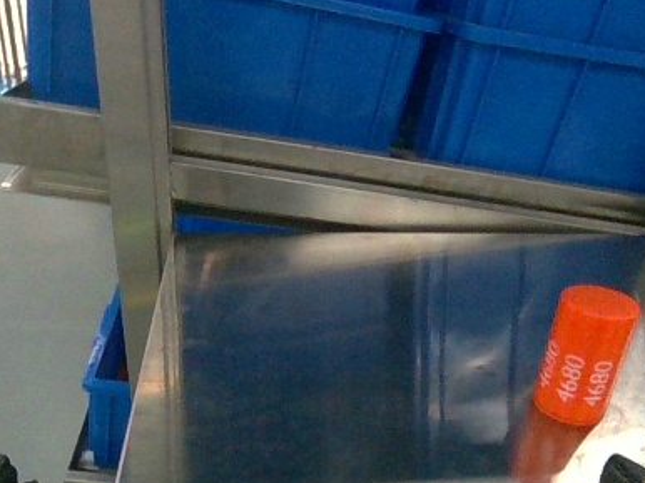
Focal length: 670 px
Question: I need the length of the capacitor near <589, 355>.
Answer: 95mm

